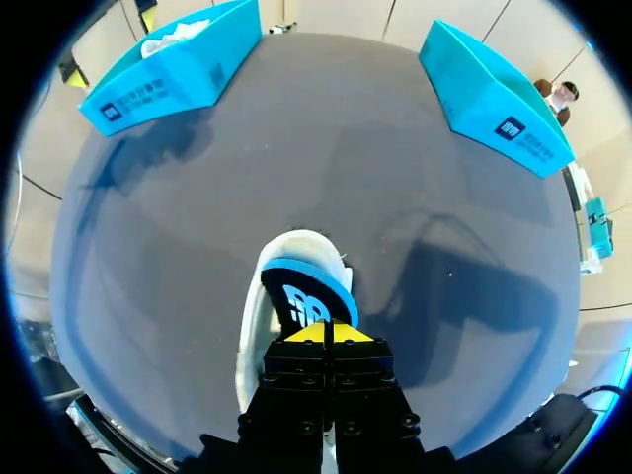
> What is the depth value of the surface at (201, 195) (millimeters)? Tell me briefly.
The surface at (201, 195) lies at roughly 220 millimeters from the camera.
> What is the depth value of the surface at (405, 247) (millimeters)? Tell me briefly.
The surface at (405, 247) lies at roughly 232 millimeters from the camera.
> What is the depth value of the surface at (388, 277) (millimeters)? Tell me briefly.
The surface at (388, 277) lies at roughly 223 millimeters from the camera.
> What is the depth value of the surface at (390, 142) (millimeters)? Tell me briefly.
The surface at (390, 142) lies at roughly 260 millimeters from the camera.
> What is the depth value of the surface at (172, 219) (millimeters)? Tell me briefly.
The surface at (172, 219) lies at roughly 210 millimeters from the camera.
> What is the depth value of the surface at (466, 322) (millimeters)? Tell me briefly.
The surface at (466, 322) lies at roughly 221 millimeters from the camera.
